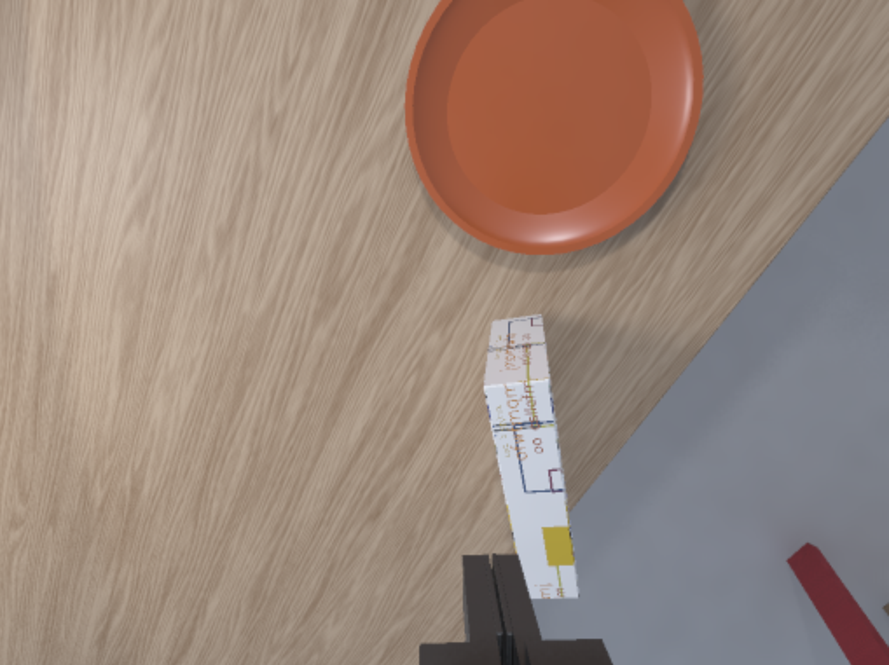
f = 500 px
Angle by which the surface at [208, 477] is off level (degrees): 0
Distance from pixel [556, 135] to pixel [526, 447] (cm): 17
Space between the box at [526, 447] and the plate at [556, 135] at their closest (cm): 4
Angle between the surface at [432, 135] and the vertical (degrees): 65
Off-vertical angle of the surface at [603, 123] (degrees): 90
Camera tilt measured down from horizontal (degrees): 66
